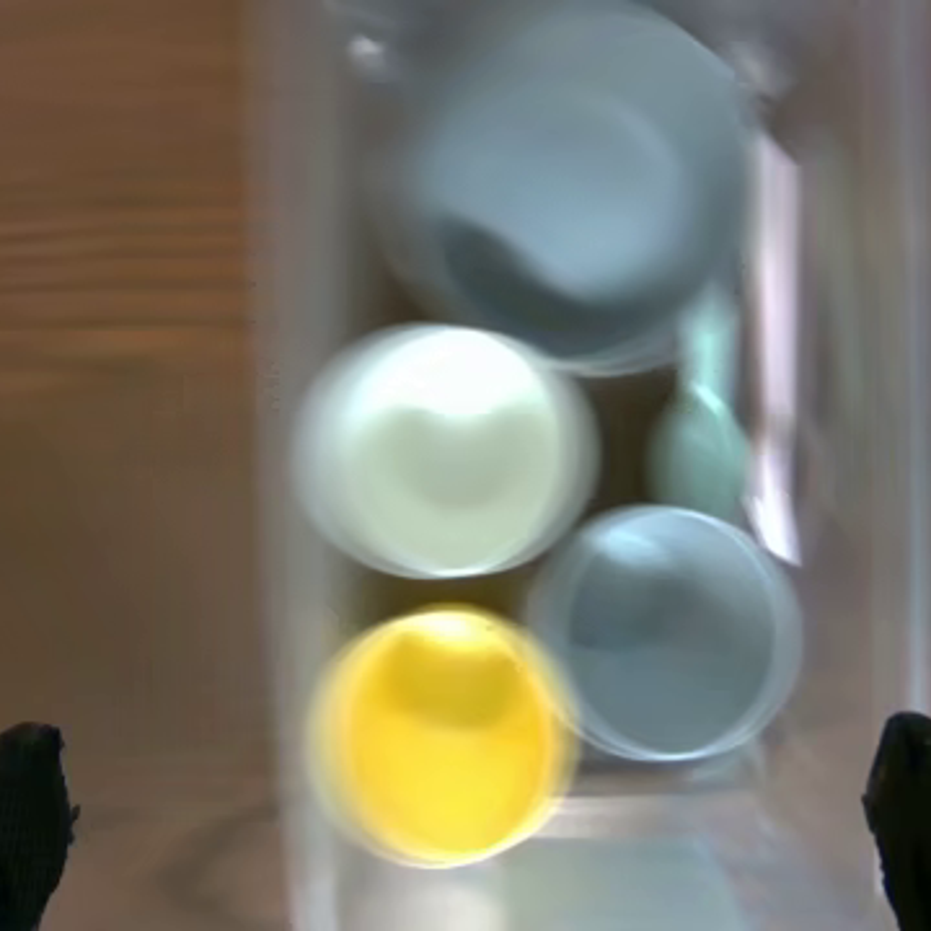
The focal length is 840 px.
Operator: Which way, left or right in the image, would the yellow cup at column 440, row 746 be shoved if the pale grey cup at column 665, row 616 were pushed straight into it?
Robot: left
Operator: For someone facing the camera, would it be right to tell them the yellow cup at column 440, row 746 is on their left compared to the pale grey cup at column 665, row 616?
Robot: no
